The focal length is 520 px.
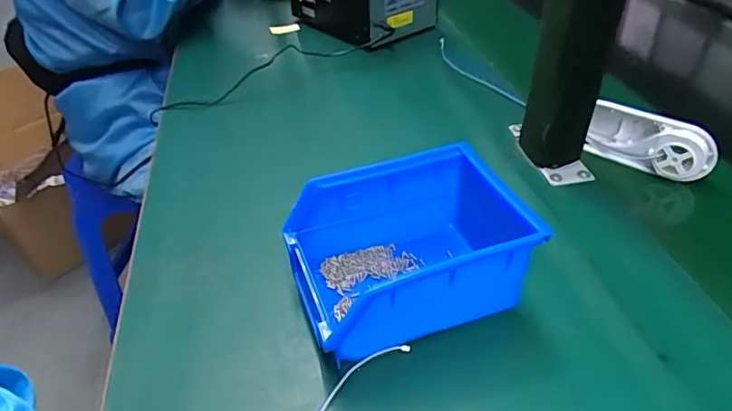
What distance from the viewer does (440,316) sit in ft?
1.06

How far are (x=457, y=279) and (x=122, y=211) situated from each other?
32.26 inches

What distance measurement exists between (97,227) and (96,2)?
1.663 ft

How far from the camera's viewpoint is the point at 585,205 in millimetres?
436

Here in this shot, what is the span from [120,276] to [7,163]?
1.770 feet

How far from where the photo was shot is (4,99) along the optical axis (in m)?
1.27

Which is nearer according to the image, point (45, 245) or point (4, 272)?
point (45, 245)

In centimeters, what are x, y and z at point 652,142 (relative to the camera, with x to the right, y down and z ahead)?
(25.1, -5.5, 45.6)

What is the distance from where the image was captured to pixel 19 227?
1.29 metres

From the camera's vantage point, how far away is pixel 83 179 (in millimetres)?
903

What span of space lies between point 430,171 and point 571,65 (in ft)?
0.50

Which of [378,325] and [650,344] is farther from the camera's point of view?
[650,344]

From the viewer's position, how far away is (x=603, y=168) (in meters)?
0.49

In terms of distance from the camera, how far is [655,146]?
0.46m

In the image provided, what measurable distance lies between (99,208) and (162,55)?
0.35 metres

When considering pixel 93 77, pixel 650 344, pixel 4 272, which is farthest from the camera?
pixel 4 272

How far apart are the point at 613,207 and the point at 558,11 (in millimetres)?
163

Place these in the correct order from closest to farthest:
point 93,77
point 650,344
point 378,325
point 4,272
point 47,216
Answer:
point 378,325, point 650,344, point 93,77, point 47,216, point 4,272

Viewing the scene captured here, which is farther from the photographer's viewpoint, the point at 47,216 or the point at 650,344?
the point at 47,216

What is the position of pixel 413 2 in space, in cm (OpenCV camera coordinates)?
(6.3, -27.0, 69.2)

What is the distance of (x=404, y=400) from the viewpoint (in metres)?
0.30

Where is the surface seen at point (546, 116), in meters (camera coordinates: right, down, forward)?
(0.153, -0.076, 0.442)

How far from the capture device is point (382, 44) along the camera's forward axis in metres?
0.68
